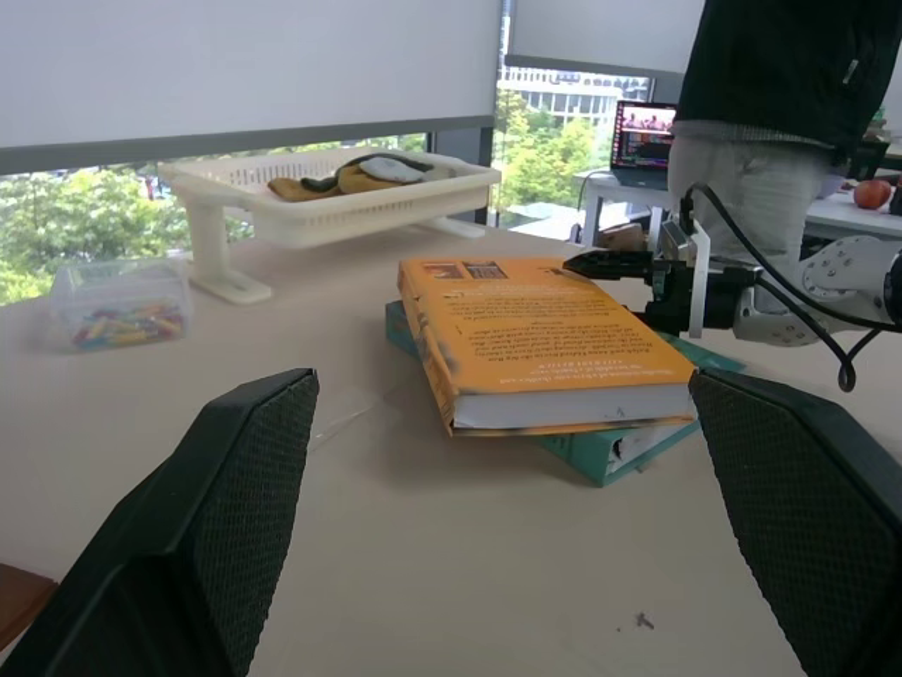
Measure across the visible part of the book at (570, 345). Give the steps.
Real size ≈ 16.5 cm
Edges: (417, 347), (668, 344)
Size in pixels = √((668 - 417)² + (347 - 344)²) = 251 px
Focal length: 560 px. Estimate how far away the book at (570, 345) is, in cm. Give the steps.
Distance from the camera = focal length × real size / size in pixels = 560 × 16.5 / 251 = 36.8 cm
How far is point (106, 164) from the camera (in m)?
0.769
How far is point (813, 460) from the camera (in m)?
0.069
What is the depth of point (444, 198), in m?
0.719
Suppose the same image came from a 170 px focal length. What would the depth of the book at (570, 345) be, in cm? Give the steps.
Distance from the camera = focal length × real size / size in pixels = 170 × 16.5 / 251 = 11.2 cm
